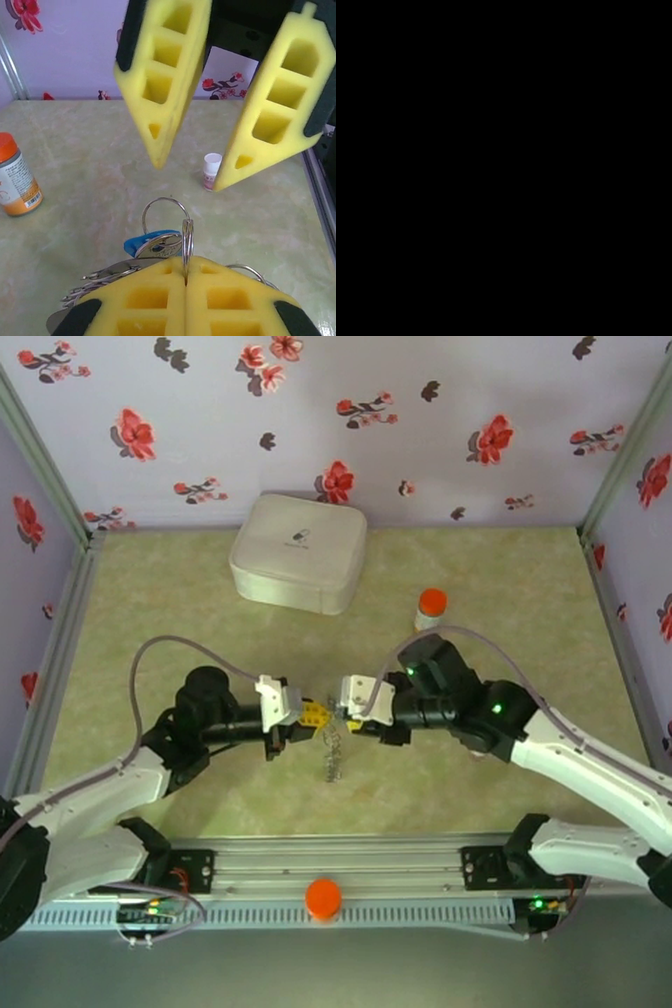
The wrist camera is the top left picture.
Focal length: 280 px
Determine the axial distance between the fingertips and the small white cap seen at 211,170. [mm]
Answer:
264 millimetres
How far sideways must you move the gripper to be aligned with the bottle seen at 4,174 (mm)?
Answer:
Left 231 millimetres
By how much, and which way, is the small white cap seen at 211,170 off to the side of the gripper (mm)?
Answer:
Right 33 millimetres
How far should the end effector advance along its axis to be level with the bottle seen at 4,174 (mm)?
Answer:
223 millimetres
